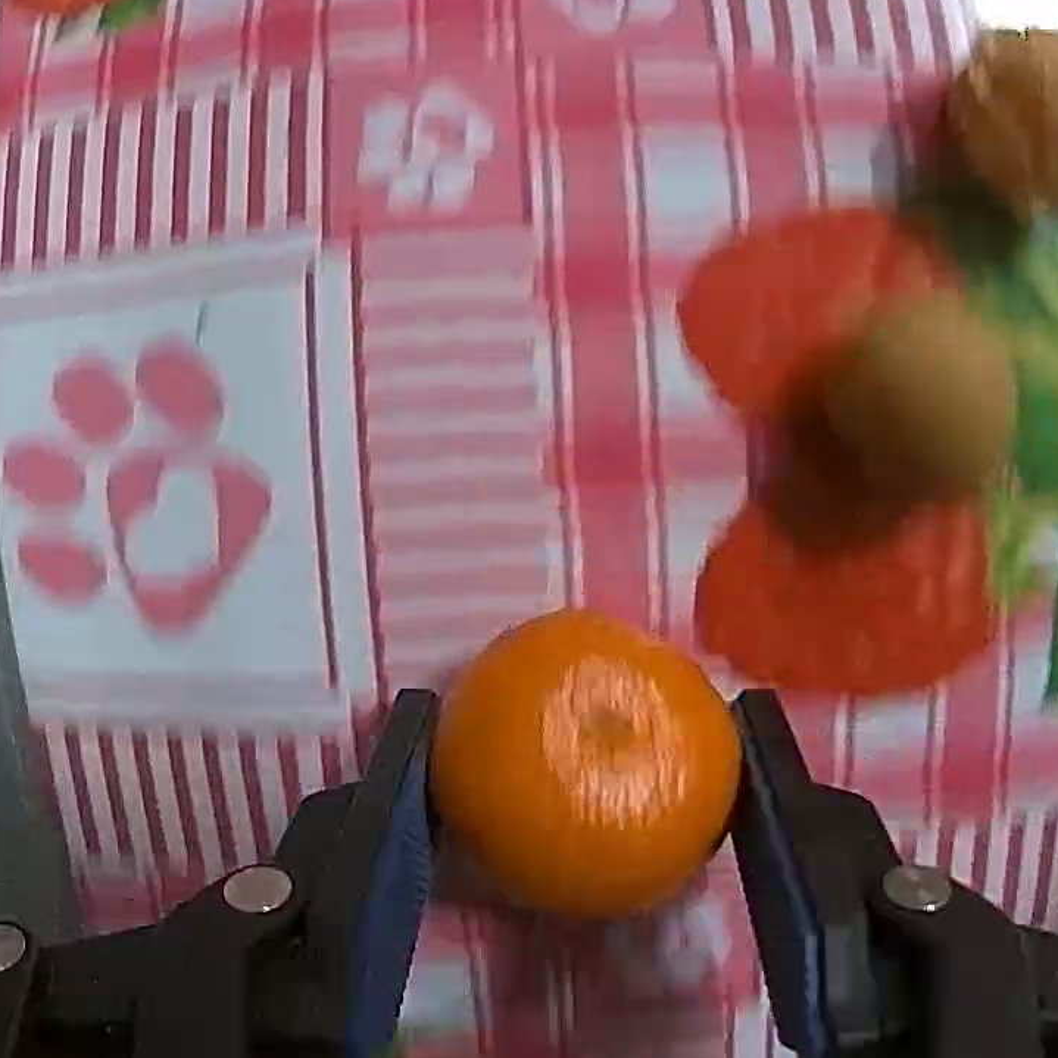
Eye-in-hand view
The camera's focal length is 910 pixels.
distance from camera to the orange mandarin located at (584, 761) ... 10.0 cm
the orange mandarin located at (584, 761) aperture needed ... 3.8 cm
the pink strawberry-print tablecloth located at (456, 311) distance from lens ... 12.3 cm
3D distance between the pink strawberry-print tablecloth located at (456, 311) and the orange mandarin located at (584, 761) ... 6.3 cm
